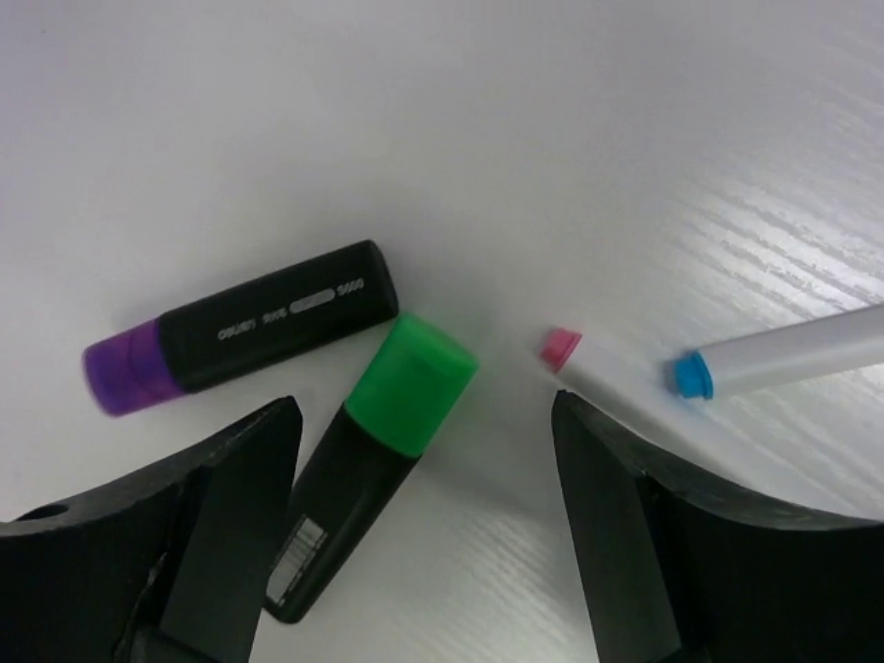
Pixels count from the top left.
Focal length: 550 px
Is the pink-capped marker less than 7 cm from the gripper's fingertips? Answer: Yep
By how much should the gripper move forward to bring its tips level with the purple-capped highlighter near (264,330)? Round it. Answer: 2 cm
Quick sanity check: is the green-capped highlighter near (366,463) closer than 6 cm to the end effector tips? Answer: Yep
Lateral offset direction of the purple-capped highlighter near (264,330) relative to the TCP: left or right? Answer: Left
